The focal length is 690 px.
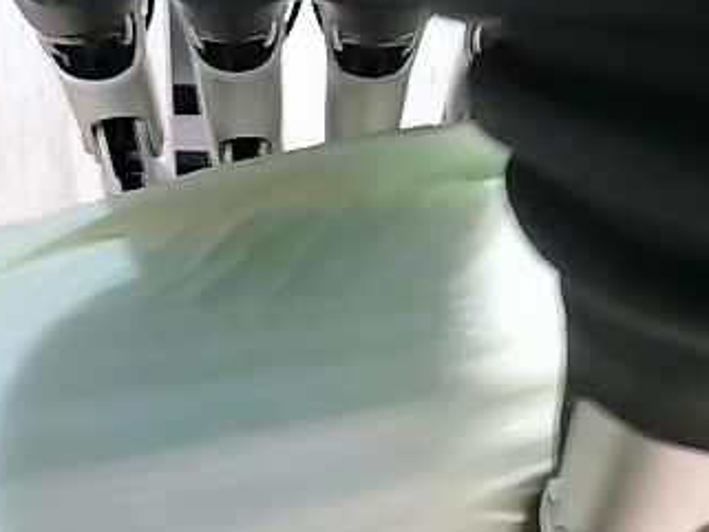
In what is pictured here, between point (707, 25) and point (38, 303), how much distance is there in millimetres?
87

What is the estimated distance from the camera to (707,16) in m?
0.04

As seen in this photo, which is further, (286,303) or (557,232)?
(286,303)

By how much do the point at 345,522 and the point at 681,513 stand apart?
0.04m

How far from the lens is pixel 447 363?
0.336 feet

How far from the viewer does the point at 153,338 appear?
0.10 meters

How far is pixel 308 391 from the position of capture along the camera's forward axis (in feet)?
0.32

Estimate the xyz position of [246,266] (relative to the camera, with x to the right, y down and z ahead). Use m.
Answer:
(-0.017, 0.000, 0.105)

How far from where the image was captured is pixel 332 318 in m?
0.10

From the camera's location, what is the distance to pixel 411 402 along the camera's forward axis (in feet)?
0.33

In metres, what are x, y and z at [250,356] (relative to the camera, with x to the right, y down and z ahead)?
(-0.015, 0.013, 0.099)

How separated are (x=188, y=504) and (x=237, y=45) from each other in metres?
0.07

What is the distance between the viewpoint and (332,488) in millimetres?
92

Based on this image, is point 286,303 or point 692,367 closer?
point 692,367

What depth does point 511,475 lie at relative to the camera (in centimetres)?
9.7

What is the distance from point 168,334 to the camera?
9.9 cm

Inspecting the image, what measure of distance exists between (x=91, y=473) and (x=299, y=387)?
3.1 centimetres

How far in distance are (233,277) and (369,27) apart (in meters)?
0.04

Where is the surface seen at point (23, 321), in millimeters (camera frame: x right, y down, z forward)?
(-48, 8, 96)

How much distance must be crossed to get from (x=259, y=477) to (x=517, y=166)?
5.4cm

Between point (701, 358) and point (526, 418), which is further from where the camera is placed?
point (526, 418)
